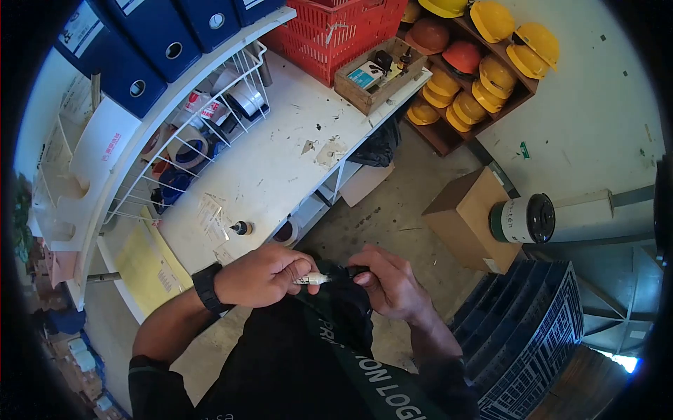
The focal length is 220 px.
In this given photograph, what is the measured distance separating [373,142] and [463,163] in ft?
3.589

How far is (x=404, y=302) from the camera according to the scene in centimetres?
23.5

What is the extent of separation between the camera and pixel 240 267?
208mm

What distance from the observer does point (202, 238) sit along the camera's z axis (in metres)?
0.411

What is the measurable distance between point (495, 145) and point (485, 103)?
2.053 feet

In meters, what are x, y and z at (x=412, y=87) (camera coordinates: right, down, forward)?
(0.191, -0.330, 0.499)

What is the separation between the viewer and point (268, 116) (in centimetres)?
45.9

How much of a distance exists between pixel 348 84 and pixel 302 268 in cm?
38.7

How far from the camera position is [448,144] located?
1.421 metres

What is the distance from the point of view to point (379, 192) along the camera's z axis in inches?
56.24

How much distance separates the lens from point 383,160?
2.635 feet

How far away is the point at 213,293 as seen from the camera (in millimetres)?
182

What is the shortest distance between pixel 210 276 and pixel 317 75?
0.505m

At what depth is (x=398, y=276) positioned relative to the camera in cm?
23.2

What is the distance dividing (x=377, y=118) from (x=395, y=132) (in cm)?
34.2

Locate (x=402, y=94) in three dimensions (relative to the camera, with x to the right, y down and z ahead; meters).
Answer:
(0.156, -0.300, 0.496)

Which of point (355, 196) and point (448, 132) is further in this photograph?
point (448, 132)

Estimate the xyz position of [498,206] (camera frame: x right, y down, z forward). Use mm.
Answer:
(834, -11, 938)

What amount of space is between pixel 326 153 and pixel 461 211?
80.0 cm
